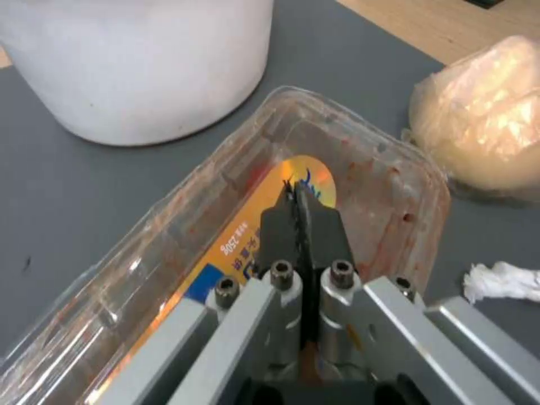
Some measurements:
Q1. Can you tell how far pixel (x=289, y=237) is from the camera?
A1. ~0.105 metres

Q2. hey which is further back, pixel (x=135, y=205) or pixel (x=404, y=70)
A2. pixel (x=404, y=70)

Q3. How far is pixel (x=404, y=70) away from pixel (x=289, y=237)?
A3. ~0.201 metres

Q4. how about pixel (x=89, y=205), is it farther than 0.07 metres from the camera
True or false?
A4. true

Q5. From where the camera sits, does pixel (x=468, y=172) lie nearer than pixel (x=221, y=293)? True or false?
A5. false

Q6. Estimate depth: pixel (x=167, y=114).
A6. ~0.179 metres

